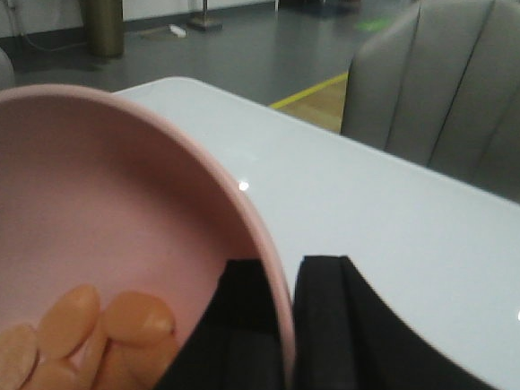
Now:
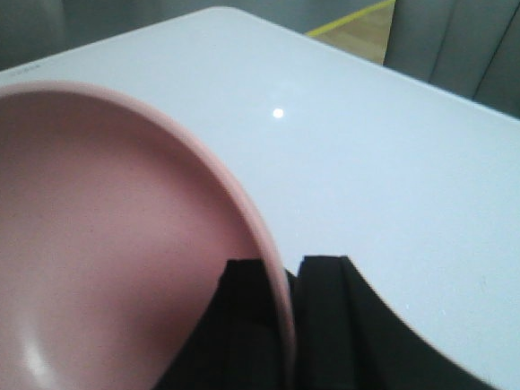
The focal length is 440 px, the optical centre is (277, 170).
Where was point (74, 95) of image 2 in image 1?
moved
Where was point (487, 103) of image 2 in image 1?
[442, 167]
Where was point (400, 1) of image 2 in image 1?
[352, 72]
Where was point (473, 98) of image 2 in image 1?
[428, 165]
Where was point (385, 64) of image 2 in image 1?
[341, 132]
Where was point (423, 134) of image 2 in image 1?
[380, 199]
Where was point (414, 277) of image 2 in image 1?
hidden
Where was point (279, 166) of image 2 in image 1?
hidden
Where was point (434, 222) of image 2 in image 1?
[395, 292]
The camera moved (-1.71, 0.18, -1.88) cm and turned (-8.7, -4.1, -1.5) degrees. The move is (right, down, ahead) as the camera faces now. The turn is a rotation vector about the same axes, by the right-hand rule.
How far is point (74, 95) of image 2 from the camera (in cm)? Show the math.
Same point in image 1: it moved, so can't triangulate
Depth ≈ 12.0 cm
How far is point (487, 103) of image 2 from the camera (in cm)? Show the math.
Same point in image 1: (442, 167)
Lens distortion: small
With the camera's turn undone = (442, 167) rotated by (8.7, 4.1, 1.5) degrees = (482, 103)
Parallax in x = 482 - 487 = -5 px, too small to triangulate
Depth ≈ 104.3 cm
